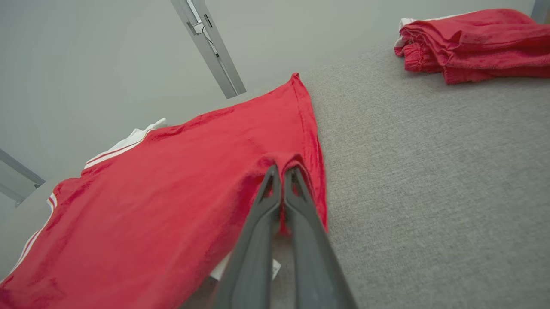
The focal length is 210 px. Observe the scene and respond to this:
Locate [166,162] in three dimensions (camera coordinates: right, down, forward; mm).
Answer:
(-144, 12, 280)

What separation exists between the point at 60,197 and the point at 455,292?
463 millimetres

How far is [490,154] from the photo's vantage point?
0.150 m

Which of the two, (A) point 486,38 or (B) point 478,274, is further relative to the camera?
(A) point 486,38

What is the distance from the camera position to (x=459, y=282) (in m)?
0.111

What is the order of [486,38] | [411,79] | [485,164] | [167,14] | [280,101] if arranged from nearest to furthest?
[485,164], [486,38], [411,79], [280,101], [167,14]

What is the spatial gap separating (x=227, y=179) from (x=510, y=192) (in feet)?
0.711

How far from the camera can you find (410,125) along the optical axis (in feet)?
0.634

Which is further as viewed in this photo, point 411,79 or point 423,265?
point 411,79

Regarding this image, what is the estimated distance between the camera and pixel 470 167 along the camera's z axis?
0.149m

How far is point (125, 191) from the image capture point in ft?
0.852

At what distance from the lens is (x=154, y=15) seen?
0.573 meters

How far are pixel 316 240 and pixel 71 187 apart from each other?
1.374 ft

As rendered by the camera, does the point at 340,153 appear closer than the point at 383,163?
No

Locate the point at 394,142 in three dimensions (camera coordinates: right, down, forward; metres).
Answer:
(0.106, -0.009, 0.185)

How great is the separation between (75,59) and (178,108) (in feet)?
1.083

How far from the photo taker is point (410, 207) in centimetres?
14.4

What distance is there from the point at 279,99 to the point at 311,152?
0.436 feet

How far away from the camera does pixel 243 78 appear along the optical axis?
0.702 metres

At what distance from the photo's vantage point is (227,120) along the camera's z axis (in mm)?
314

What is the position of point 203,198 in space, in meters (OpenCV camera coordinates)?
(-0.070, 0.045, 0.208)

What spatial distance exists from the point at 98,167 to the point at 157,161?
14.9 centimetres

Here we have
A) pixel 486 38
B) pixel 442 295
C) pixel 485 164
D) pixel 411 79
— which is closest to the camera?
pixel 442 295
